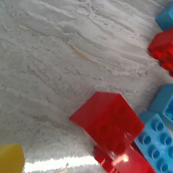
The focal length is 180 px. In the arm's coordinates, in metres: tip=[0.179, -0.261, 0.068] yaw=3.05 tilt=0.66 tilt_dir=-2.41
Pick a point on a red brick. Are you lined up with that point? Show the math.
Red brick: at (107, 118)
Going straight down, the gripper lands at: (96, 143)
Offset right in the image ≈ 0.007 m
Offset up in the image ≈ 0.015 m
Image right, in the arm's axes = (cos(yaw), sin(yaw)) = (cos(3.05), sin(3.05)) = (-0.996, 0.091)
Image up, in the arm's axes = (-sin(yaw), cos(yaw)) = (-0.091, -0.996)
Move = offset right × image right + offset up × image up = 0.007 × (-0.996, 0.091) + 0.015 × (-0.091, -0.996) = (-0.008, -0.014) m
Target = tip + move = (0.179, -0.261) + (-0.008, -0.014) = (0.171, -0.275) m
Length of the move = √((-0.008)² + (-0.014)²) = 0.016 m
Lined up (within 0.02 m)? 0.016 < 0.02, so yes
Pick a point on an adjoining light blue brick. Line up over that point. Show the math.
Adjoining light blue brick: at (161, 152)
Going straight down, the gripper lands at: (96, 143)
Offset right in the image ≈ 0.066 m
Offset up in the image ≈ -0.021 m
Image right, in the arm's axes = (cos(yaw), sin(yaw)) = (cos(3.05), sin(3.05)) = (-0.996, 0.091)
Image up, in the arm's axes = (-sin(yaw), cos(yaw)) = (-0.091, -0.996)
Move = offset right × image right + offset up × image up = 0.066 × (-0.996, 0.091) + (-0.021) × (-0.091, -0.996) = (-0.064, 0.027) m
Target = tip + move = (0.179, -0.261) + (-0.064, 0.027) = (0.115, -0.234) m
Length of the move = √((-0.064)² + 0.027²) = 0.069 m
Lined up before moving (within 0.02 m)? 0.069 ≥ 0.02, so no
